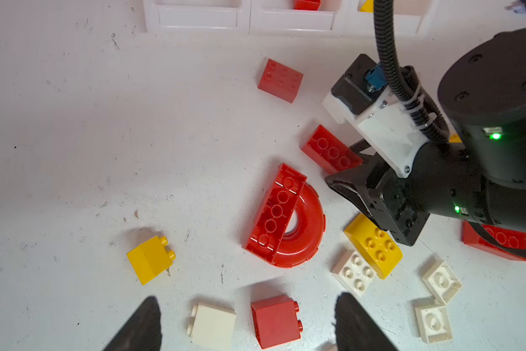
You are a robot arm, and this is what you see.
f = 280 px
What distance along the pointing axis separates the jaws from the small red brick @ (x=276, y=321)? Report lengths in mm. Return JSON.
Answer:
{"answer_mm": 110}
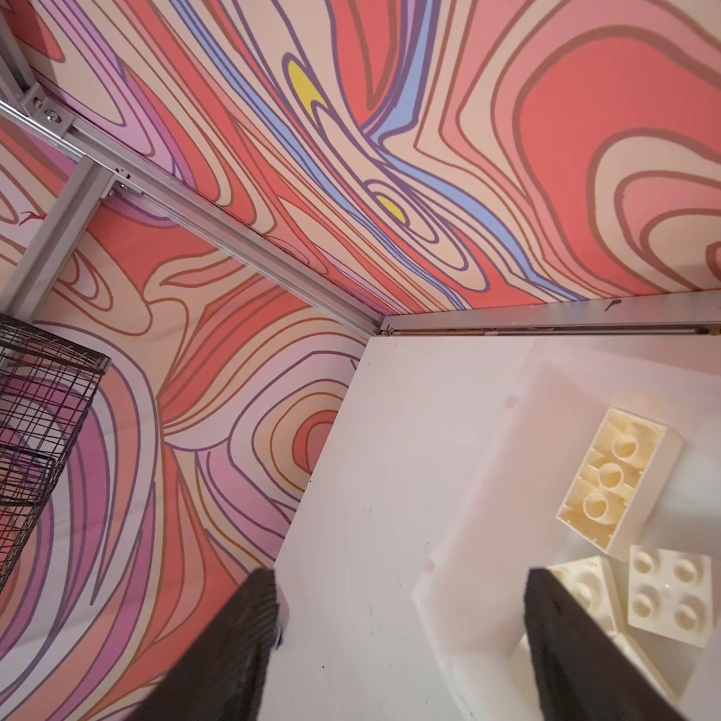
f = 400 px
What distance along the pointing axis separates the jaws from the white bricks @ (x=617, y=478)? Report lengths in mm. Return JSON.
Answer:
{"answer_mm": 104}
